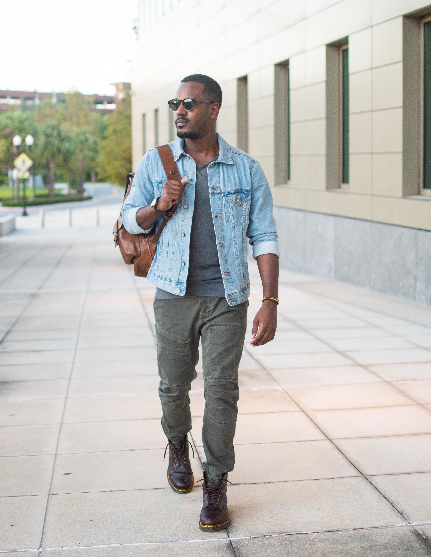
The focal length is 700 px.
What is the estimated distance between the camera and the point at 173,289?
131 inches

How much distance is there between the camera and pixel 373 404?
16.7 feet

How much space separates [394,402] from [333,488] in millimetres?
1609

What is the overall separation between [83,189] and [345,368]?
75.9m

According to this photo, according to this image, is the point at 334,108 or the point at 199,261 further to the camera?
the point at 334,108

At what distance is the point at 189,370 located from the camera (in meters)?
3.49

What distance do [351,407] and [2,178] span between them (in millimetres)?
78578

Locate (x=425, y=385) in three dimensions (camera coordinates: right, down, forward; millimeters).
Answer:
(1665, 849, 5555)

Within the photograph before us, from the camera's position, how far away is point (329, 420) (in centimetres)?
475

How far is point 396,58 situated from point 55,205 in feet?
153

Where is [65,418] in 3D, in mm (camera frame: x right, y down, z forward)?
(-1045, 973, 4875)

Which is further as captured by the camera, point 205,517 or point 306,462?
point 306,462

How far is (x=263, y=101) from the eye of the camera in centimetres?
1600

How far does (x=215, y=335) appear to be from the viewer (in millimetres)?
3322

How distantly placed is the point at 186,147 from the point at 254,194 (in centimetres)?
41

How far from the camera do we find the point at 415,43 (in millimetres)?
9883

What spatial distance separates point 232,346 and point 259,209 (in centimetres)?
69

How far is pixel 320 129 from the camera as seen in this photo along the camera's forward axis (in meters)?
12.9

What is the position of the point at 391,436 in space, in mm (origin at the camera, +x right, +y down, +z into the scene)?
(1102, 996, 4402)

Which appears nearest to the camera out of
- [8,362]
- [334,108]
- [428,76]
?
[8,362]

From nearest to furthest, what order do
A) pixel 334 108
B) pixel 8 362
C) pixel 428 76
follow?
pixel 8 362 → pixel 428 76 → pixel 334 108

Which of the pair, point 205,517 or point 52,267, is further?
point 52,267

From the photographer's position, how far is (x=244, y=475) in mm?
3852
